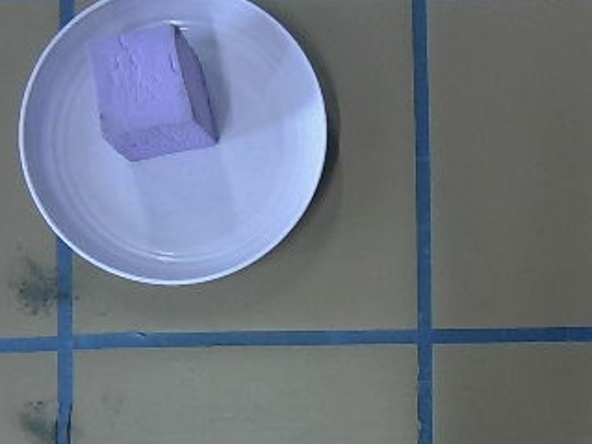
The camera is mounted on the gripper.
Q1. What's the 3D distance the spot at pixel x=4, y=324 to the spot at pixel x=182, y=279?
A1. 0.130 m

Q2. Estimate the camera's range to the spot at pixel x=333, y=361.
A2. 0.578 m

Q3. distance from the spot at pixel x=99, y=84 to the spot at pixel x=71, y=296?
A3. 0.145 m

